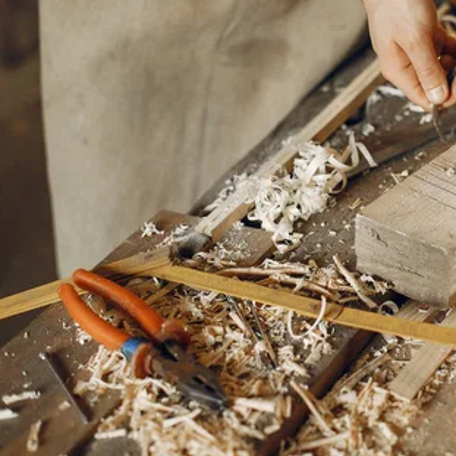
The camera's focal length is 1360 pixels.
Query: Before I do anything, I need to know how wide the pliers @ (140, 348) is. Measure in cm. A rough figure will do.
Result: 4 centimeters
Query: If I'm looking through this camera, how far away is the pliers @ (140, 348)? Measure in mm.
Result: 1116 millimeters
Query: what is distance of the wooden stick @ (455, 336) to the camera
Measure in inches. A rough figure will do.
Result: 45 inches
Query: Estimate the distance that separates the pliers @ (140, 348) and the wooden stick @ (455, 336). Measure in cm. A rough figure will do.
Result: 26 centimeters
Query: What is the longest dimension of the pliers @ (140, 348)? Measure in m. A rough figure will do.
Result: 0.17 meters
